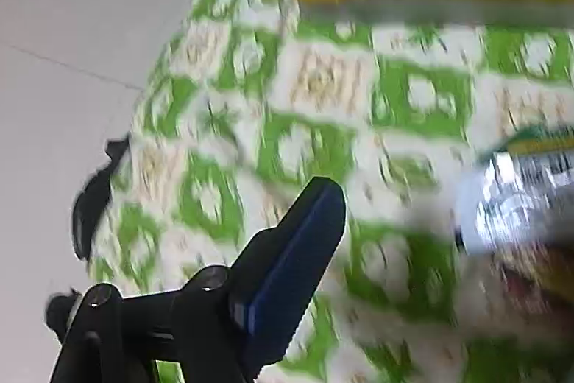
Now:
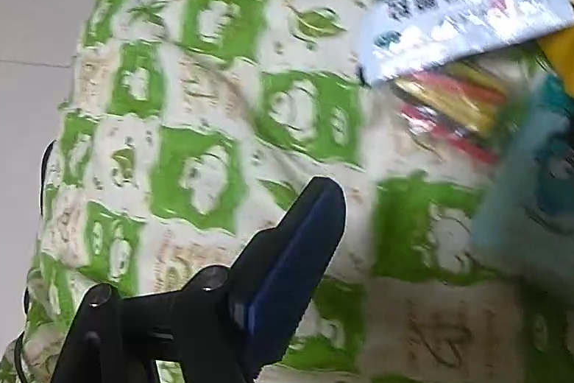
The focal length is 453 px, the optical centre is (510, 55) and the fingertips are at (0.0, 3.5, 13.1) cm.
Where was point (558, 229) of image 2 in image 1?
out of view
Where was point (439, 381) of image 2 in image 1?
out of view
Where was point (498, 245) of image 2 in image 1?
out of view
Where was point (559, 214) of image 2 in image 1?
out of view
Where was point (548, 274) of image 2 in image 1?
out of view
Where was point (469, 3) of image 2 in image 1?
out of view
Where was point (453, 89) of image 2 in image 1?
[552, 263]
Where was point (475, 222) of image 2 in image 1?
out of view
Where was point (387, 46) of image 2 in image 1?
[488, 216]
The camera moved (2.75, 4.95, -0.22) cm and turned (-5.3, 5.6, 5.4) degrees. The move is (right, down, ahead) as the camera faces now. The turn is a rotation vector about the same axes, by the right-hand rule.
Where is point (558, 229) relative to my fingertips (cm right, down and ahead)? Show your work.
Same point in image 1: out of view, so can't triangulate
Depth ~ 13.7 cm
Right of the camera ~ 1.6 cm
Down from the camera ~ 5.6 cm
Offset = (right, down, depth) - fingertips = (1.6, 5.6, 13.7) - (0.0, 3.5, 13.1) = (1.6, 2.1, 0.6) cm
Between the fingers? no
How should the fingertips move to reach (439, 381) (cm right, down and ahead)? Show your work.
Same point in image 1: out of view, so can't triangulate
Depth ~ 11.3 cm
Right of the camera ~ -2.2 cm
Down from the camera ~ 10.1 cm
Offset = (right, down, depth) - fingertips = (-2.2, 10.1, 11.3) - (0.0, 3.5, 13.1) = (-2.2, 6.6, -1.8) cm
Between the fingers? no
